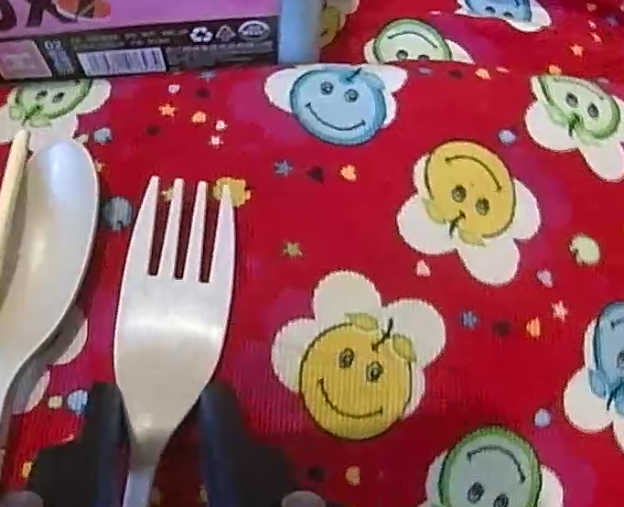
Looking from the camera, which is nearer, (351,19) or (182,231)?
(182,231)

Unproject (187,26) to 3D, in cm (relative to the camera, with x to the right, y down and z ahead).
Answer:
(-3.2, -6.4, 14.5)

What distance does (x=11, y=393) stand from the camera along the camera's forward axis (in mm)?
115

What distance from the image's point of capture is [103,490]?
0.256 feet

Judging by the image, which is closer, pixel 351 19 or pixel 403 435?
pixel 403 435

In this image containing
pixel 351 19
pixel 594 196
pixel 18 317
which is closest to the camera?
pixel 18 317

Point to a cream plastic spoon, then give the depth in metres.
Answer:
(46, 255), 0.125 metres

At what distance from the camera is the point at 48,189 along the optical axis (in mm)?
128

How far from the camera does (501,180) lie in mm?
144

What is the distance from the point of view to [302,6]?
0.15 meters

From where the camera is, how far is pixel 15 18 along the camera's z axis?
133mm

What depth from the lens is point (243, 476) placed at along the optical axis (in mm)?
85

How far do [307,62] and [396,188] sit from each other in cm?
5.4

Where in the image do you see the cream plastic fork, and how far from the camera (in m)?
(169,319), 0.126 m

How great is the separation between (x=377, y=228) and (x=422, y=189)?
0.02m

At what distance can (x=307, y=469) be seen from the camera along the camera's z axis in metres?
0.12

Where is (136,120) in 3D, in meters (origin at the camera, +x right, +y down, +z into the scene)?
(-0.049, -0.038, 0.151)

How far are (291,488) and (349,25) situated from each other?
157 millimetres
